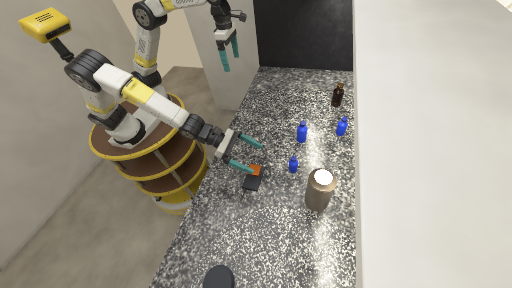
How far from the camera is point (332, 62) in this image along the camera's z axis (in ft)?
4.22

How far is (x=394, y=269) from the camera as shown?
0.528 feet

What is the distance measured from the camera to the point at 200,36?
1.90 metres

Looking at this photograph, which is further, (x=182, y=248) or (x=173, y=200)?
(x=173, y=200)

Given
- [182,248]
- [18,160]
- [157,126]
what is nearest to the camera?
[182,248]

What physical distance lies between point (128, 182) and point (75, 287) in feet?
2.87

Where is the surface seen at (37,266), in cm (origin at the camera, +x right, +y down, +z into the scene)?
(-177.5, 99.5, 160.6)

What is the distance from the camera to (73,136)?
1.96 m

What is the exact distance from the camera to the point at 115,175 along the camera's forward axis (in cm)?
210.4

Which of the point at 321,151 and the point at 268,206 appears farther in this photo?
the point at 321,151

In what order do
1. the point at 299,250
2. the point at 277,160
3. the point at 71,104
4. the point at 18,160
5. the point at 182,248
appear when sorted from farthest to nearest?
1. the point at 71,104
2. the point at 18,160
3. the point at 277,160
4. the point at 182,248
5. the point at 299,250

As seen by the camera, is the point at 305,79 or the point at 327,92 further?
the point at 305,79

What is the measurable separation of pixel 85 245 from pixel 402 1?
8.134ft

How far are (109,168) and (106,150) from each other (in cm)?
135.9

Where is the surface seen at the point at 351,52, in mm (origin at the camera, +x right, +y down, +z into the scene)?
(584, -560, 1209)

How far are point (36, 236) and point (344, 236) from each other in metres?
2.57

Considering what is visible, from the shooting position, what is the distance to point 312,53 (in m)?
1.28

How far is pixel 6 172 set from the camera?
1558 mm

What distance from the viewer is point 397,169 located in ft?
0.71

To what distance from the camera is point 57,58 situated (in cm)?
174.9

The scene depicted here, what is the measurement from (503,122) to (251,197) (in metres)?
0.71

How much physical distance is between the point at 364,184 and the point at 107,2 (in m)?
2.93

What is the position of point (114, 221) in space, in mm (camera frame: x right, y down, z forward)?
(-1273, 697, 1779)
